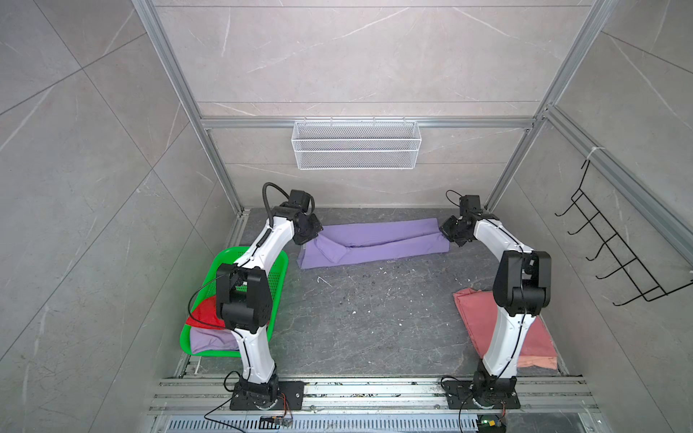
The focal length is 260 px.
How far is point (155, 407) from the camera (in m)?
0.745
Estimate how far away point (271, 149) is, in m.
1.031
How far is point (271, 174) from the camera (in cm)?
112.2
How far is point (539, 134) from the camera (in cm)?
95.0
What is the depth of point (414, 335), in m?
0.862
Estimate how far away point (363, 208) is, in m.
1.230
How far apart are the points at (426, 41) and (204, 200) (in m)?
0.922
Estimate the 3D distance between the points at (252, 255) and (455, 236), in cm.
65.3
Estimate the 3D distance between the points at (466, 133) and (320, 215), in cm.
67.9
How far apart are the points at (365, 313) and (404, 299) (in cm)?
14.9
